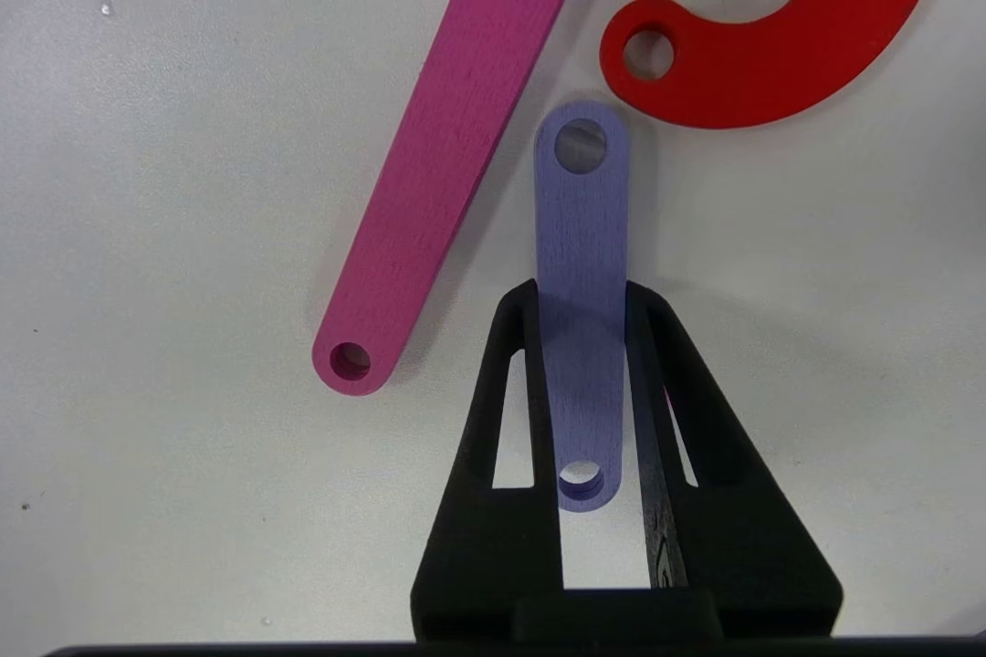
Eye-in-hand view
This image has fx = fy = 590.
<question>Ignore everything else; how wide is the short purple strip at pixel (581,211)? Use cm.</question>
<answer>1.6 centimetres</answer>
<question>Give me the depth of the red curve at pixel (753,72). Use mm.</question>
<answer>107 millimetres</answer>
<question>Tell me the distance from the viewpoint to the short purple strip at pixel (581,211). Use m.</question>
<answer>0.110 metres</answer>
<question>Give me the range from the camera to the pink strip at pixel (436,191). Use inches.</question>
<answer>4.7 inches</answer>
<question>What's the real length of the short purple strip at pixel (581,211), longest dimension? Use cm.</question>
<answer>8.4 centimetres</answer>
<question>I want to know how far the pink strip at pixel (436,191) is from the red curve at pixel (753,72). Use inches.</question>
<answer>2.5 inches</answer>
